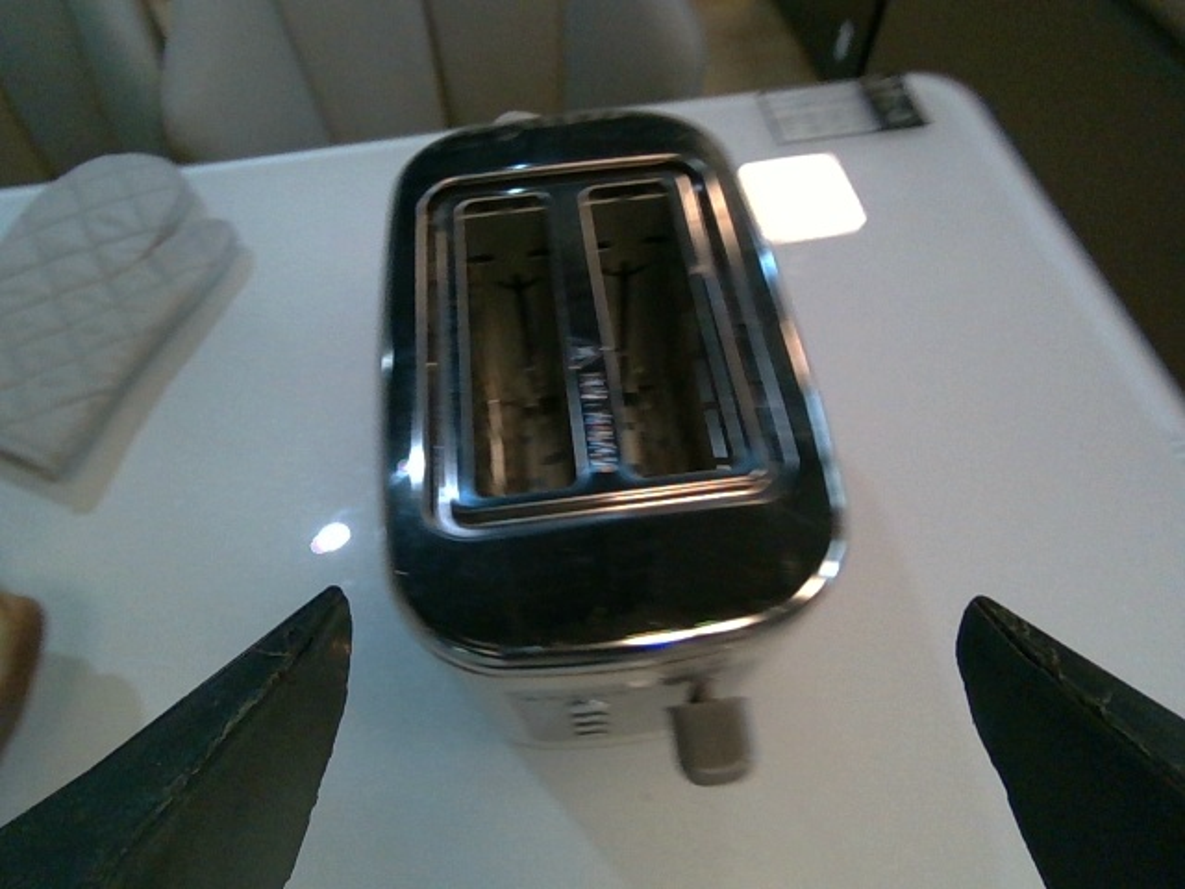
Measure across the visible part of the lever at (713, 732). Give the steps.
Actual span ≈ 2.6 cm
Opposite edges: (673, 741), (748, 726)
Apparent span = sqrt((748 - 673)^2 + (741 - 726)^2) = 76 px
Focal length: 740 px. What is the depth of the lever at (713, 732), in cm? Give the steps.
Distance from the camera = focal length * actual span / apparent span = 740 * 2.6 / 76 = 25.3 cm
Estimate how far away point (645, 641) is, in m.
0.22
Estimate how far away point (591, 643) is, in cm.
21.8
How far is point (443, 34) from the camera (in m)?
0.75
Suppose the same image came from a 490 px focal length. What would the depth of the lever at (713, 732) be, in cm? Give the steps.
Distance from the camera = focal length * actual span / apparent span = 490 * 2.6 / 76 = 16.8 cm
